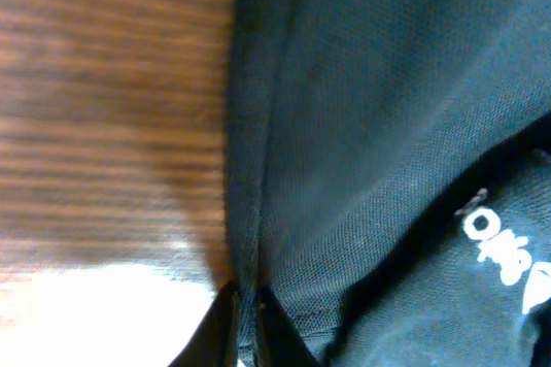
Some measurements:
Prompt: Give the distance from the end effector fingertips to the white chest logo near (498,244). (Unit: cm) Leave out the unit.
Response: 7.0

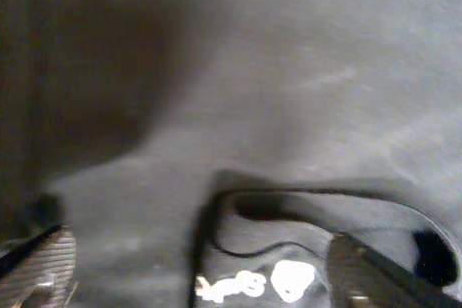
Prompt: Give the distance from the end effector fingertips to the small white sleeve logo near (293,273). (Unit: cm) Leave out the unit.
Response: 6.1

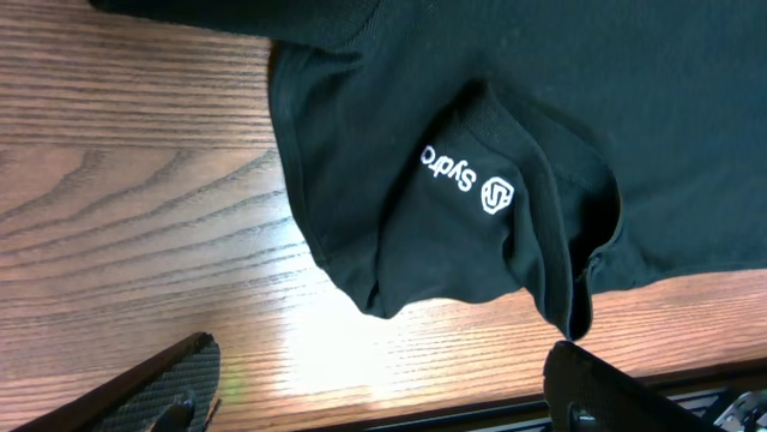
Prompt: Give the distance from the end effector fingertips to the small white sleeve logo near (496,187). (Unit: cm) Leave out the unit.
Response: 10.4

